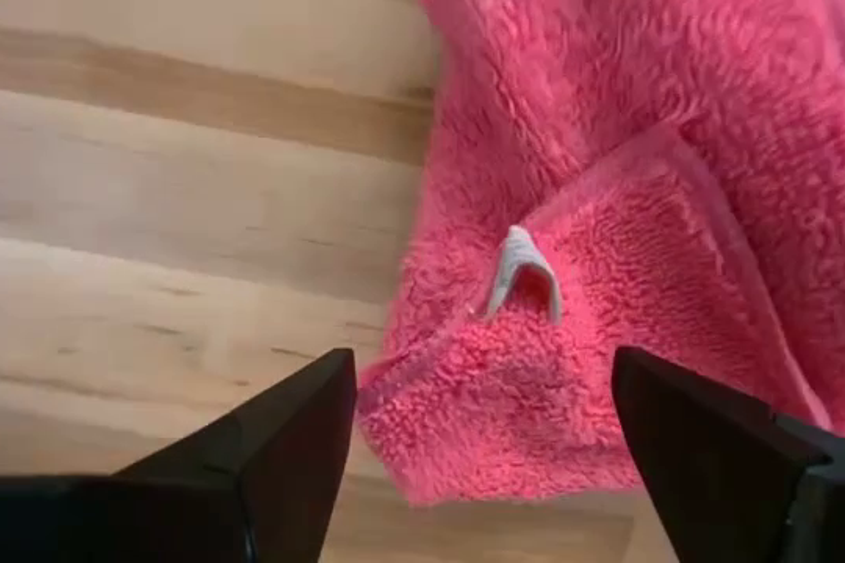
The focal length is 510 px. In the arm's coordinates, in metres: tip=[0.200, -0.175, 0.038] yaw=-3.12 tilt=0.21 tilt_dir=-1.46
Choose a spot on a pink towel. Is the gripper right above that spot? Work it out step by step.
Pink towel: at (654, 133)
Spot straight below the gripper: (483, 339)
Gap right in the image ~ 0.042 m
Gap up in the image ~ 0.053 m
Image right, in the arm's axes = (cos(yaw), sin(yaw)) = (cos(-3.12), sin(-3.12)) = (-1.000, -0.022)
Image up, in the arm's axes = (-sin(yaw), cos(yaw)) = (0.022, -1.000)
Move = gap right * image right + gap up * image up = 0.042 * (-1.000, -0.022) + 0.053 * (0.022, -1.000) = (-0.041, -0.054) m
Target = tip + move = (0.200, -0.175) + (-0.041, -0.054) = (0.159, -0.229) m
Length of the move = sqrt((-0.041)**2 + (-0.054)**2) = 0.068 m
Lined up (within 0.02 m)? 0.068 >= 0.02, so no
